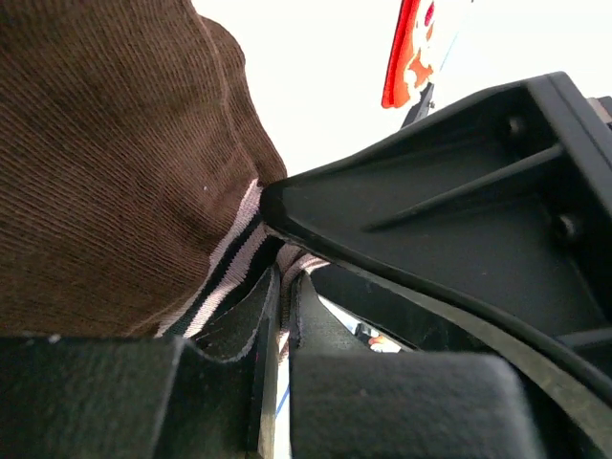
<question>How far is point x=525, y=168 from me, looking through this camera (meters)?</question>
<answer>0.087 meters</answer>
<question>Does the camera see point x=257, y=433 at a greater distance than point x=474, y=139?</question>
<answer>no</answer>
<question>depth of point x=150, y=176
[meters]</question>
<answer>0.095 meters</answer>
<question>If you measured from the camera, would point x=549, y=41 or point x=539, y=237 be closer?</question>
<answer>point x=539, y=237</answer>
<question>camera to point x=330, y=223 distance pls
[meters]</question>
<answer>0.104 meters</answer>
